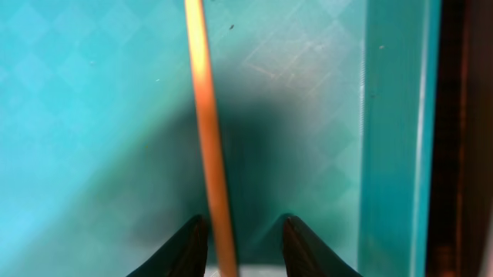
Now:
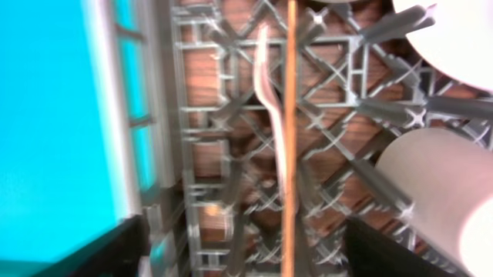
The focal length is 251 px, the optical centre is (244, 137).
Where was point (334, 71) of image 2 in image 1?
out of view
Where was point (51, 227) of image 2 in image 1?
out of view
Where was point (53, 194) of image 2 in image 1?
out of view
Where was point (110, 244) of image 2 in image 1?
on the gripper
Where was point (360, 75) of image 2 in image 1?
out of view
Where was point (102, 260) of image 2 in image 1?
on the gripper
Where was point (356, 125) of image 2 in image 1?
out of view
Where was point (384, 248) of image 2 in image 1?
on the gripper
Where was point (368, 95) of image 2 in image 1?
out of view
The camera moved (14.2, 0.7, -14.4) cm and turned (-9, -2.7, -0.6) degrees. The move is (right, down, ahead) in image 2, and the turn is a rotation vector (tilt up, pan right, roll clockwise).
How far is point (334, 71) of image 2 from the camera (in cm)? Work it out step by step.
Match in image 1: out of view, so can't triangulate
Estimated depth ~ 18.8 cm
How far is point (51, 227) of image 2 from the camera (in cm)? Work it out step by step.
Match in image 1: out of view, so can't triangulate
Estimated depth ~ 27.3 cm
